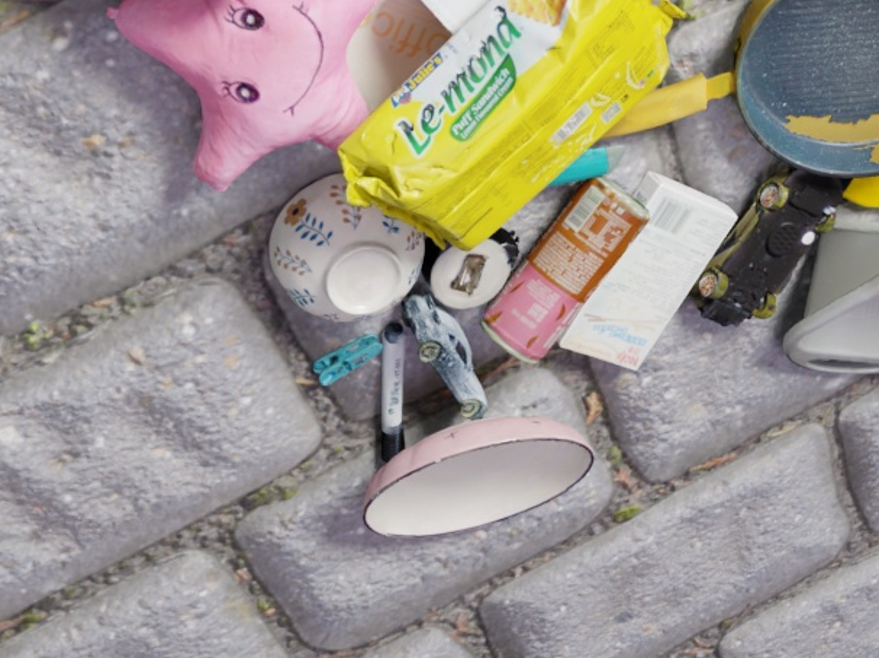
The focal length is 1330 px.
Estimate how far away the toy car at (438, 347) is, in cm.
102.6
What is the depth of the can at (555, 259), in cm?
100.8
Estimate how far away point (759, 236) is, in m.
1.06
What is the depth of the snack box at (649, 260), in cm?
106.3
